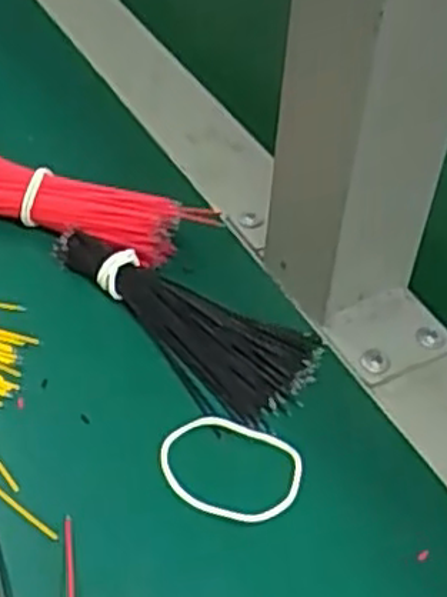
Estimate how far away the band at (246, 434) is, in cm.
28.1
